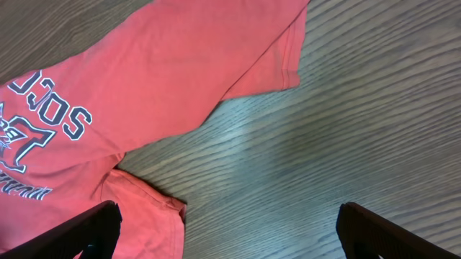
**The T-shirt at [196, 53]: left or right of the hand?**
left

**In the direction the gripper is pointing, how far off is the T-shirt in inches? Round it.**
9 in

